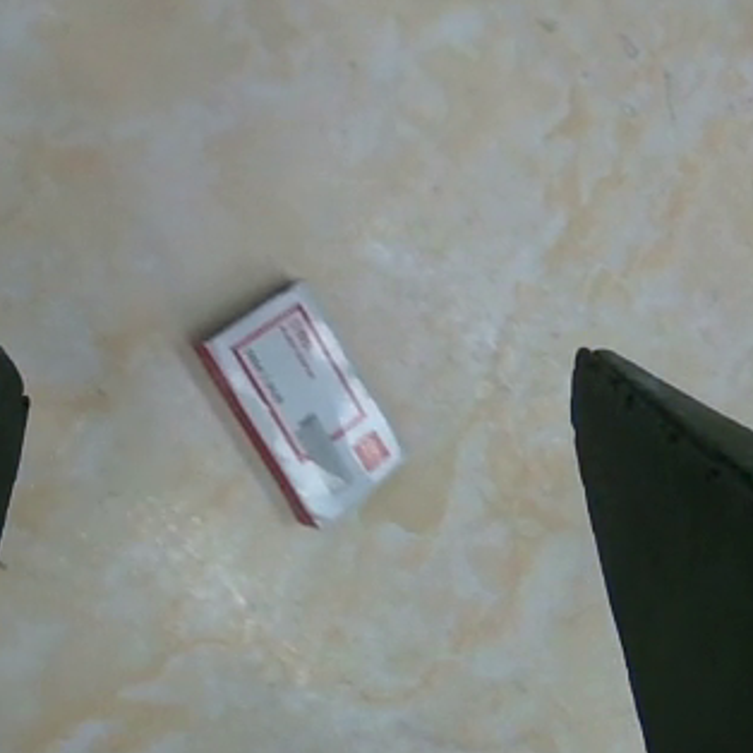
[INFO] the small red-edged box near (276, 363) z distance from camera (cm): 29
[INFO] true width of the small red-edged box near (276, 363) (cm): 4
